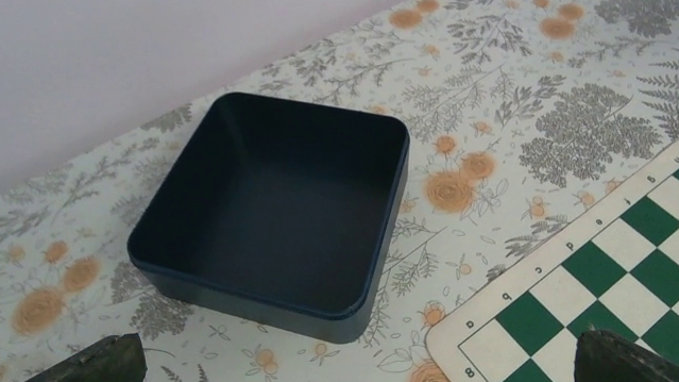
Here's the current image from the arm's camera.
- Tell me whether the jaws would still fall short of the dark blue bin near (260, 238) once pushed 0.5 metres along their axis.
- no
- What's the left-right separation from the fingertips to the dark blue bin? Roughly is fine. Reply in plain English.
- 0.08 metres to the left, more or less.
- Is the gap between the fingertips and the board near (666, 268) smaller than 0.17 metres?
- no
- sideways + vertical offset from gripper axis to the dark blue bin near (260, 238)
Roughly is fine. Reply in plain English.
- It's 0.08 metres to the left and 0.14 metres down.
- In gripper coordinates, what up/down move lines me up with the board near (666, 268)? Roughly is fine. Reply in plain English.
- The gripper's vertical error to the board near (666, 268), expressed in its own frame, is 0.14 metres down.
